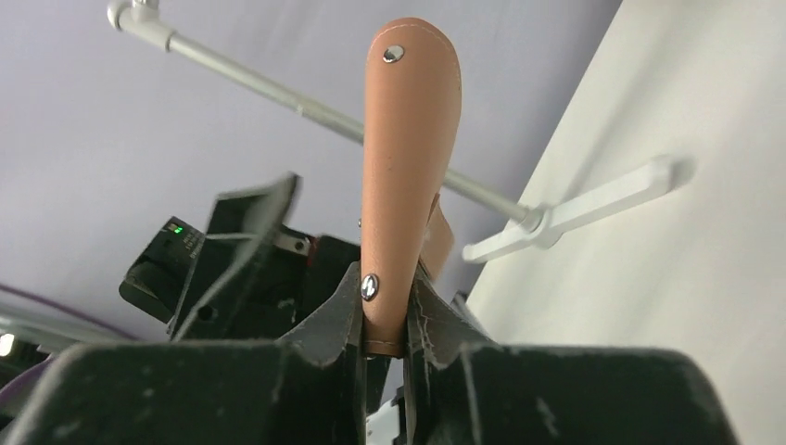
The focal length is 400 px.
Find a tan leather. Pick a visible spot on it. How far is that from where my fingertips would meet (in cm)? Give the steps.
Where the fingertips would meet: pixel (386, 269), depth ≈ 15.0 cm
Tan leather: pixel (413, 85), depth ≈ 11.0 cm
Ahead = object depth - fingertip depth = 11.0 - 15.0 = -4.0 cm
Right of the fingertips ≈ 0.8 cm
Down from the fingertips ≈ -5.5 cm
Straight-line distance = √(ahead² + right² + down²) = √((-4.0)² + 0.8² + (-5.5)²) = 6.8 cm
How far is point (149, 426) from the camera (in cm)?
3.0
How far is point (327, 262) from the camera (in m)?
0.248
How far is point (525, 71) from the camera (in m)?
0.629
